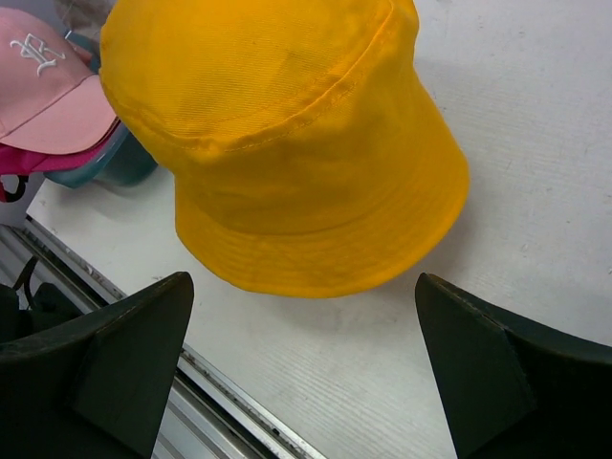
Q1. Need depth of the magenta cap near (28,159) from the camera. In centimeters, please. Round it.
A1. 43

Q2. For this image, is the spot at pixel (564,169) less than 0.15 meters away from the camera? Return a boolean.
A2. False

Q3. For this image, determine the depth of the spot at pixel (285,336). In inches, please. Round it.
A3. 13

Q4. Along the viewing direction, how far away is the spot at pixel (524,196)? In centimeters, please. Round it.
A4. 30

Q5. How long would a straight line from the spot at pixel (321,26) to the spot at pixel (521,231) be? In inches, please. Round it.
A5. 9

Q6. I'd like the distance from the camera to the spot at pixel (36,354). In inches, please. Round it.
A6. 3

